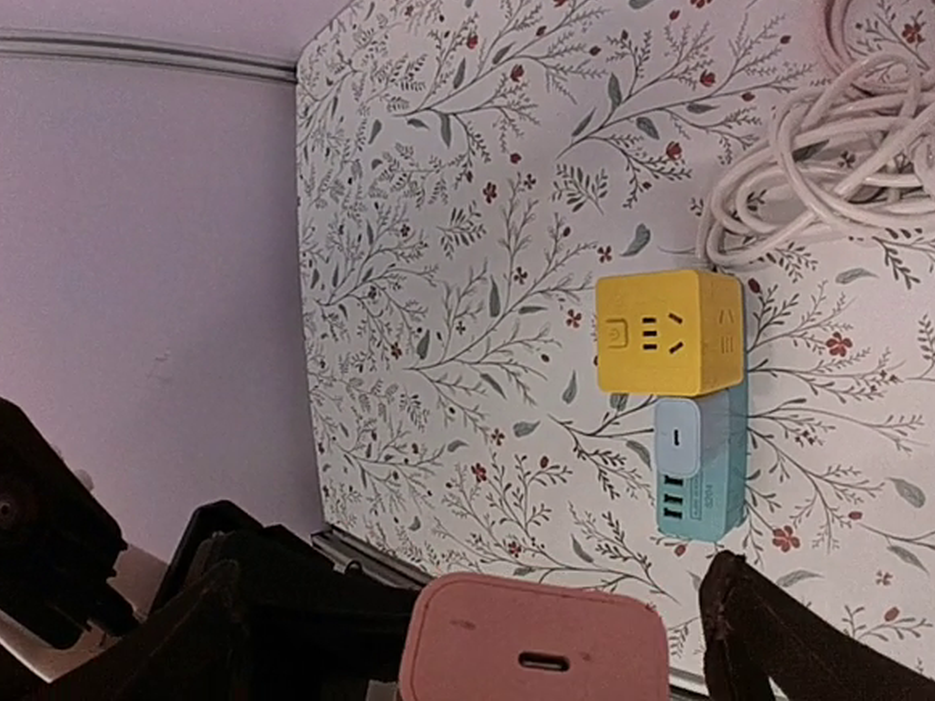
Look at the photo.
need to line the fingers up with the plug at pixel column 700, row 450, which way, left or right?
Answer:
Aligning the TCP with the plug at pixel column 700, row 450 requires a shift to the right.
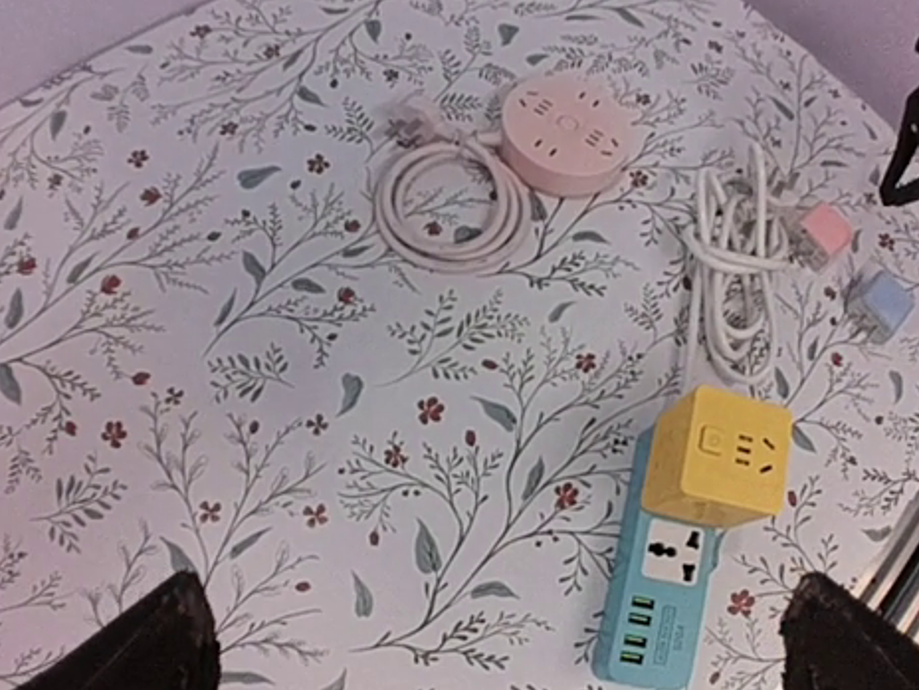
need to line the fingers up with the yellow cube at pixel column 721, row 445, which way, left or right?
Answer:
Aligning the TCP with the yellow cube at pixel column 721, row 445 requires a shift to the right.
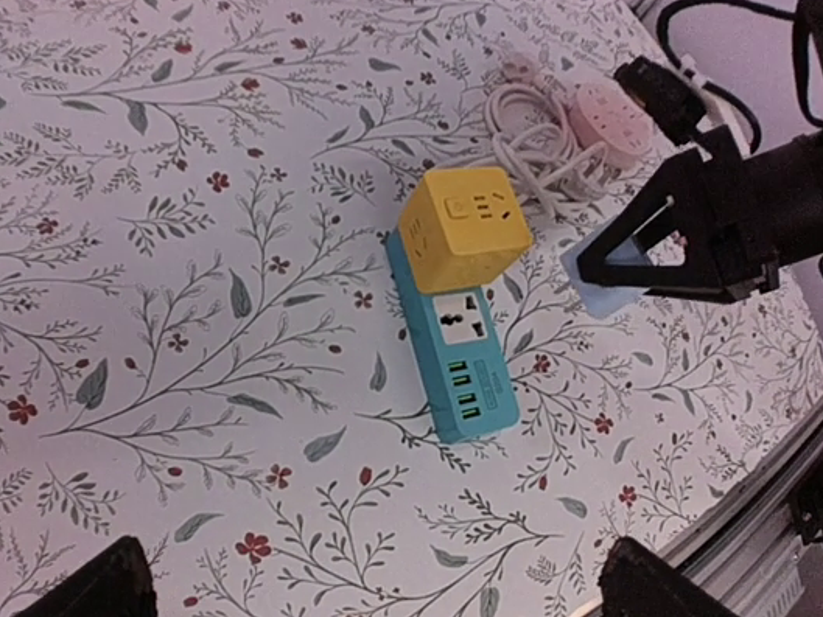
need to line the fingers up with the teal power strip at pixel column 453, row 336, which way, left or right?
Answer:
Aligning the TCP with the teal power strip at pixel column 453, row 336 requires a shift to the right.
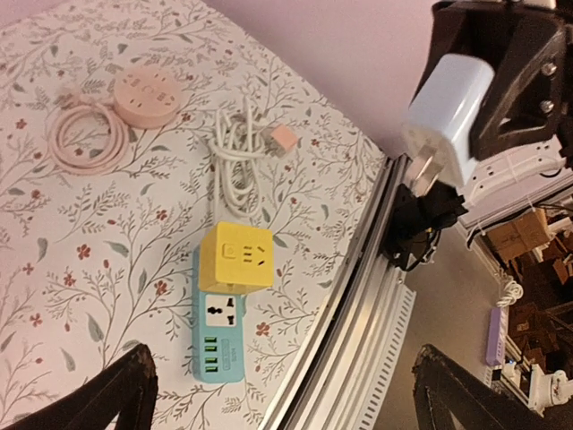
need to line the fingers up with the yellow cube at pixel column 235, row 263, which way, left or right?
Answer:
Aligning the TCP with the yellow cube at pixel column 235, row 263 requires a shift to the left.
